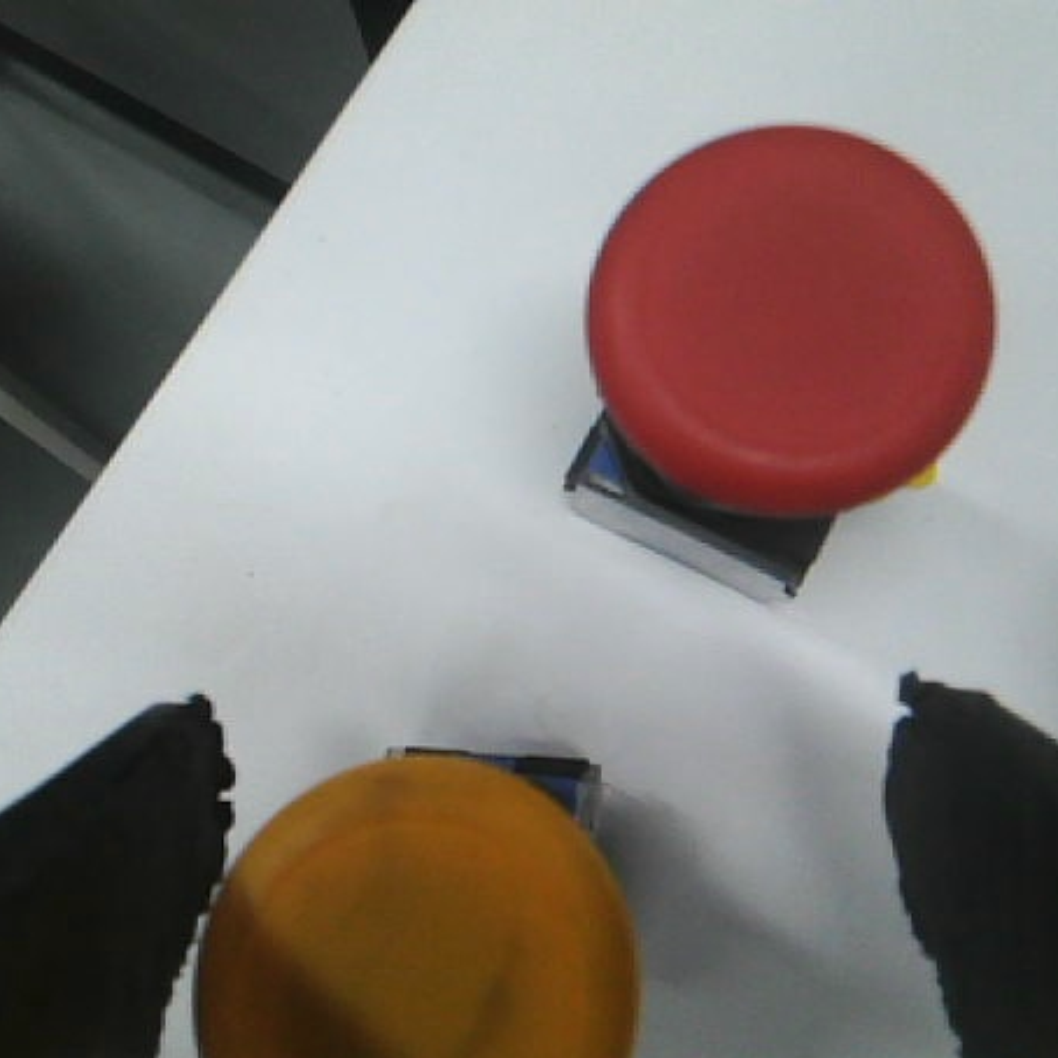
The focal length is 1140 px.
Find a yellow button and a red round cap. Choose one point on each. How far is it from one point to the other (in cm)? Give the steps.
Yellow button: pixel (420, 944), depth ≈ 9.8 cm
Red round cap: pixel (793, 290), depth ≈ 10.9 cm
Offset across the image ≈ 6.7 cm
Depth offset = 10.9 - 9.8 = 1.1 cm
Distance = sqrt(offset across the image^2 + depth offset^2) = sqrt(6.7^2 + 1.1^2) = 6.8 cm
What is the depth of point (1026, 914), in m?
0.09
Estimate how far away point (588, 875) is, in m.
0.10
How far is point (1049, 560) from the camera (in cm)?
17.8
